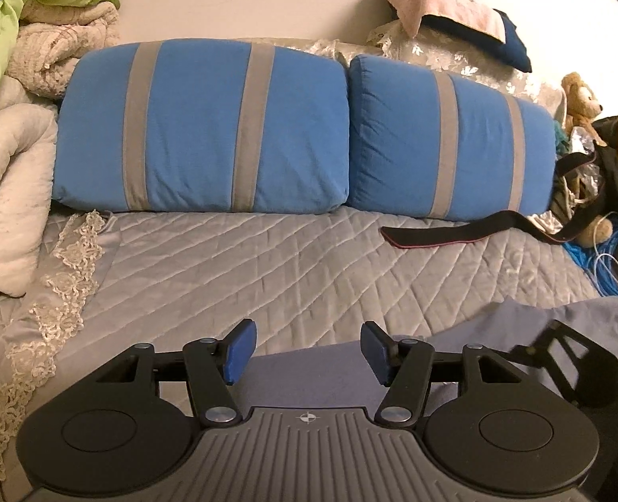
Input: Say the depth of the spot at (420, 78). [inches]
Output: 20.0 in
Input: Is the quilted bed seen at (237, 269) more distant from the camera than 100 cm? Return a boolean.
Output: false
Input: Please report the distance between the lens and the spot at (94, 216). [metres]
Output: 0.443 m
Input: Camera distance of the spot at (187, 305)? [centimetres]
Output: 35.1 cm
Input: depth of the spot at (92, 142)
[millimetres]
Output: 396 mm
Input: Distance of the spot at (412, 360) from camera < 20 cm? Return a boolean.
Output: true
